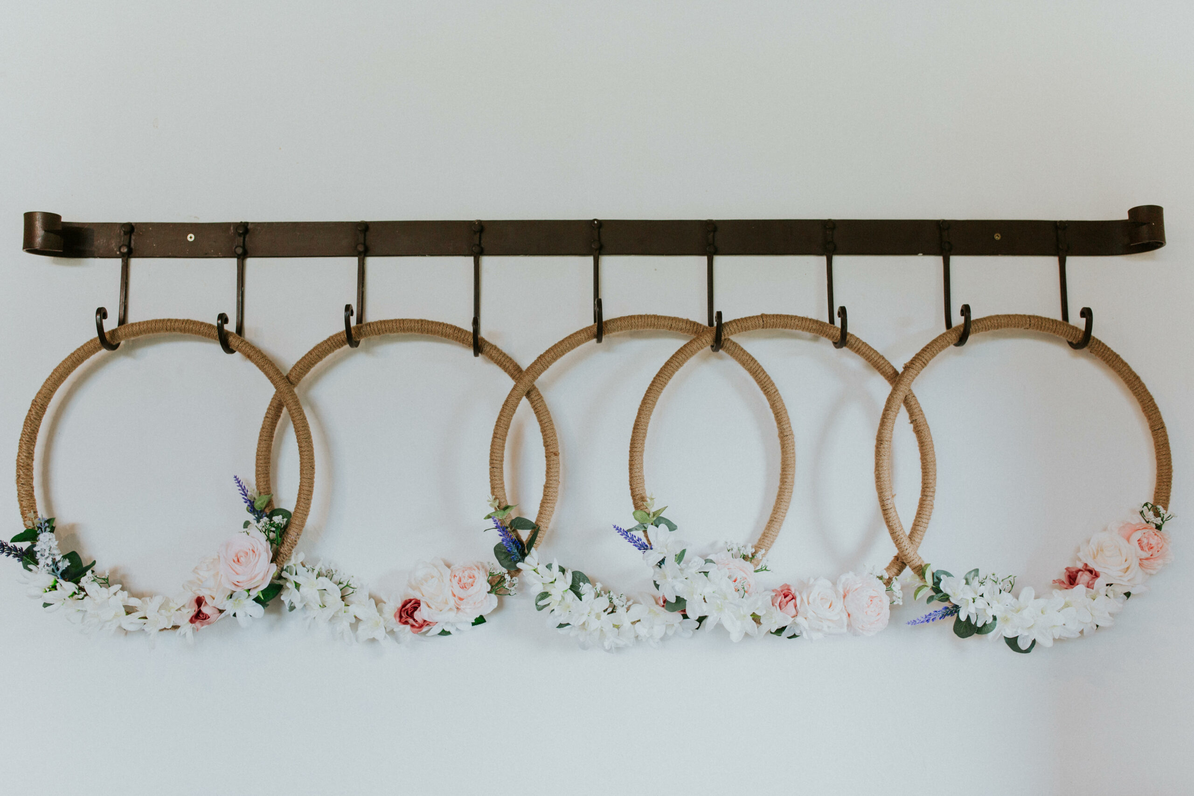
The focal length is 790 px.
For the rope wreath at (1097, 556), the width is 33.6 cm.
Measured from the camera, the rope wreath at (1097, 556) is 81.1 cm away.
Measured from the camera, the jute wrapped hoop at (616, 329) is 80.9 cm away.
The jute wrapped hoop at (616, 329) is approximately 27.4 cm in width.
